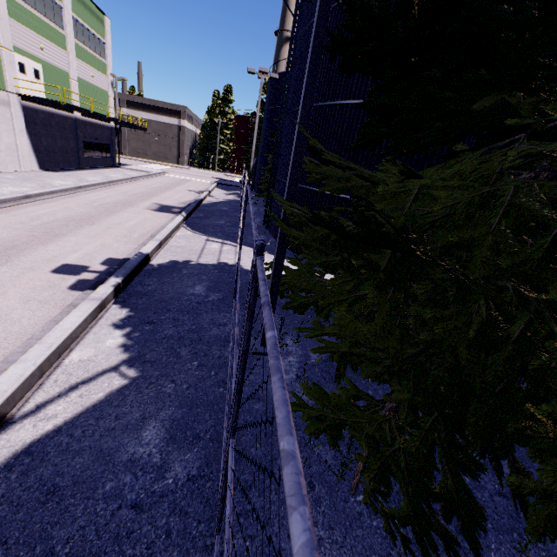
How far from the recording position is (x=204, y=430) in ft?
13.0

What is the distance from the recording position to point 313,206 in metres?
11.7

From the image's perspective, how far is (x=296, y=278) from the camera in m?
6.25

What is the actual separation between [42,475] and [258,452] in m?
2.54

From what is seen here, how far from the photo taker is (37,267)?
780cm

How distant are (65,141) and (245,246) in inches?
974

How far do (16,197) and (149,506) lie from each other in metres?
16.6

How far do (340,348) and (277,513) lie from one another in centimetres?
201

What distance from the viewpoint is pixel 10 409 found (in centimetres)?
384

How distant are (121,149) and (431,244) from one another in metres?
66.9

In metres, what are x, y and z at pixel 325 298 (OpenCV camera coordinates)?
(0.87, 0.37, 5.20)

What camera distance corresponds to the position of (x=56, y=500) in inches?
119

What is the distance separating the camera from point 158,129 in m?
55.1

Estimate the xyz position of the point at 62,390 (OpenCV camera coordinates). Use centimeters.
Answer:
(-353, 182, 454)

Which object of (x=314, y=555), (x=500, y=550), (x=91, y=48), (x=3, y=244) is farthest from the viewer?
(x=91, y=48)

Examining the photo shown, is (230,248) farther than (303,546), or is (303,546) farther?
(230,248)

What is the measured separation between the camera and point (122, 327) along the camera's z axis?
6.30 m

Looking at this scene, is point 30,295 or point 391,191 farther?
point 30,295

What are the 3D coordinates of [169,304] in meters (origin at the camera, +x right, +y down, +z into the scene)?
(-2.82, 0.66, 7.18)

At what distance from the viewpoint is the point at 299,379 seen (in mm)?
5238

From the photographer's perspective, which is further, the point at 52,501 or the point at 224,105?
the point at 224,105

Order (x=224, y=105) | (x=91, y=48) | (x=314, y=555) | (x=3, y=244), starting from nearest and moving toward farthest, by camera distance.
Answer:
(x=314, y=555)
(x=3, y=244)
(x=91, y=48)
(x=224, y=105)

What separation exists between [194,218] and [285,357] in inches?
558
